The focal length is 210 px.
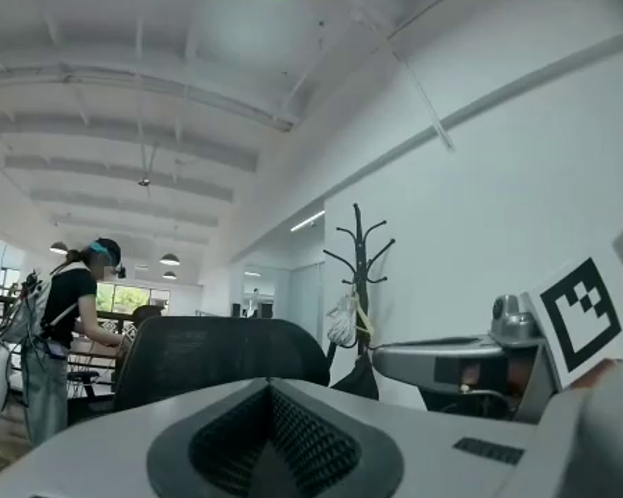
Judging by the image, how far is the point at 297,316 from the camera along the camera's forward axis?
4.14 m

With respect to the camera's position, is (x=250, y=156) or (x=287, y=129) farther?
(x=250, y=156)

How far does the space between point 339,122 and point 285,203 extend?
0.97 metres

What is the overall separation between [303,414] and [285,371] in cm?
30.8

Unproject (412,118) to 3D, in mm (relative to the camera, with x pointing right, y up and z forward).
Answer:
(622, 773, 1147)

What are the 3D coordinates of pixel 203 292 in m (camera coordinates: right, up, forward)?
(-2.795, -1.103, 4.889)

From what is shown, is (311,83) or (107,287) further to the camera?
(107,287)

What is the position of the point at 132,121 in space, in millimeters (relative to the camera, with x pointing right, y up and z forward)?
(-2301, 1852, 2009)

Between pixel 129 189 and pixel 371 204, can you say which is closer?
pixel 371 204

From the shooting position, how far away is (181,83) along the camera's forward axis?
1.59 meters

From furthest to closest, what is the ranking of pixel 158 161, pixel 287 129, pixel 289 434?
1. pixel 158 161
2. pixel 287 129
3. pixel 289 434

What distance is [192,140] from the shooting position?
2.64 meters

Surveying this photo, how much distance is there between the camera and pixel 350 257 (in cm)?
146.2

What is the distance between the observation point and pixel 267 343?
1.149 feet

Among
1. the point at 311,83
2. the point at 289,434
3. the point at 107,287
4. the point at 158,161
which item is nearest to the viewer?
the point at 289,434

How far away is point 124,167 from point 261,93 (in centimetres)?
295.4

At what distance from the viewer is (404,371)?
0.457ft

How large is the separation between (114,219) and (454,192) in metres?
6.12

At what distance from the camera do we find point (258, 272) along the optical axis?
4.58 meters

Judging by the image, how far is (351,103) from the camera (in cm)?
161.8

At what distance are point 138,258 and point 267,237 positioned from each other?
394.6cm

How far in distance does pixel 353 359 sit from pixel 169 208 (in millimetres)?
4839

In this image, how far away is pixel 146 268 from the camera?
4.18 m
